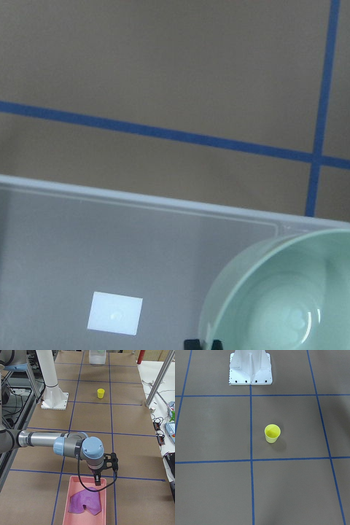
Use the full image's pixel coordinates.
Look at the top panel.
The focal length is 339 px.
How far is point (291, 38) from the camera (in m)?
0.339
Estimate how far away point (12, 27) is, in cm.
30.1
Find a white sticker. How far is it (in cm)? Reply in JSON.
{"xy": [113, 314], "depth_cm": 31.3}
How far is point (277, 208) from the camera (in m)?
0.338
